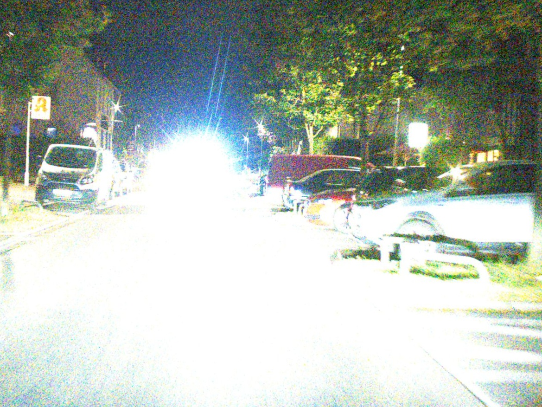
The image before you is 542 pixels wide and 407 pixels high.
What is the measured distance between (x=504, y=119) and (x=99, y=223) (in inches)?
829

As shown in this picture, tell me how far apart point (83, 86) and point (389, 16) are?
39.5 metres

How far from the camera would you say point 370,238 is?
12.0 m

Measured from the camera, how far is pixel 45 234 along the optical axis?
50.3 feet

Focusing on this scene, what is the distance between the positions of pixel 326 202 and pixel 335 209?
33cm

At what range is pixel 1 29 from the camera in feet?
54.7

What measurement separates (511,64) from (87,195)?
1841 cm

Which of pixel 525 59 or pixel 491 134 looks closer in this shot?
pixel 525 59

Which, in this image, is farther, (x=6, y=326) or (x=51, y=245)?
(x=51, y=245)

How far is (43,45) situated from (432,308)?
12289 millimetres

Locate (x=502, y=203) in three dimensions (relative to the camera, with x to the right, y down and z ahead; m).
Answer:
(3.61, 0.00, 11.89)

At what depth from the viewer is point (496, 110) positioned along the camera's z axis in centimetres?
4103

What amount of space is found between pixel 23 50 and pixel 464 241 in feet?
36.8

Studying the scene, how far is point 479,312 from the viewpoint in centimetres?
796

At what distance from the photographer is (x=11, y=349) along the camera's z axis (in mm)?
6109

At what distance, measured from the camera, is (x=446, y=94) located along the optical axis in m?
35.8

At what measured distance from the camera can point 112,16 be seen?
18.0 meters

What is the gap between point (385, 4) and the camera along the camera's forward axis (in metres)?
17.9

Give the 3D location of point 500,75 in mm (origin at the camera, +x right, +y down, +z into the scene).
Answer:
(9323, -4973, 30857)

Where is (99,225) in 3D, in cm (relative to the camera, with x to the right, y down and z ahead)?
(-411, 51, 1782)

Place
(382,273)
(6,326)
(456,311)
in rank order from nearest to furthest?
(6,326) → (456,311) → (382,273)

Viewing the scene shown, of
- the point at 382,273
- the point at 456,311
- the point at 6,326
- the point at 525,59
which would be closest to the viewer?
the point at 6,326

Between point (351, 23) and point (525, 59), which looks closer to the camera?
point (351, 23)
